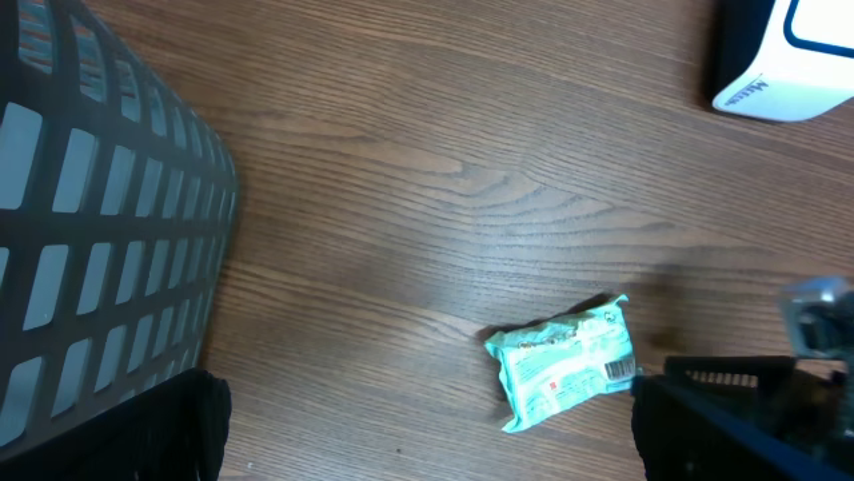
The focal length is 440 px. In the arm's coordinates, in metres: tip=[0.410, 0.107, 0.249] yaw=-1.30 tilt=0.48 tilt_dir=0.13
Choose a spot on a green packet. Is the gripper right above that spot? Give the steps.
Green packet: pixel (567, 356)
Spot straight below the gripper: (403, 290)
Offset right in the picture ≈ 0.127 m
Offset up in the picture ≈ -0.048 m
Picture right, in the arm's axes = (cos(yaw), sin(yaw)) = (cos(-1.30), sin(-1.30)) = (0.267, -0.964)
Picture up, in the arm's axes = (-sin(yaw), cos(yaw)) = (0.964, 0.267)
Move = offset right × picture right + offset up × picture up = 0.127 × (0.267, -0.964) + (-0.048) × (0.964, 0.267) = (-0.012, -0.135) m
Goal = tip + move = (0.410, 0.107) + (-0.012, -0.135) = (0.398, -0.028) m
Distance to move = √((-0.012)² + (-0.135)²) = 0.136 m
Lined up (within 0.02 m)? 0.136 ≥ 0.02, so no
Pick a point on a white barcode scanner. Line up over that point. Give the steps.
White barcode scanner: pixel (783, 80)
Spot straight below the gripper: (403, 290)
Offset right in the picture ≈ 0.271 m
Offset up in the picture ≈ 0.157 m
Picture right, in the arm's axes = (cos(yaw), sin(yaw)) = (cos(-1.30), sin(-1.30)) = (0.267, -0.964)
Picture up, in the arm's axes = (-sin(yaw), cos(yaw)) = (0.964, 0.267)
Move = offset right × picture right + offset up × picture up = 0.271 × (0.267, -0.964) + 0.157 × (0.964, 0.267) = (0.224, -0.219) m
Goal = tip + move = (0.410, 0.107) + (0.224, -0.219) = (0.634, -0.112) m
Distance to move = √(0.224² + (-0.219)²) = 0.313 m
Lined up before moving (within 0.02 m)? 0.313 ≥ 0.02, so no
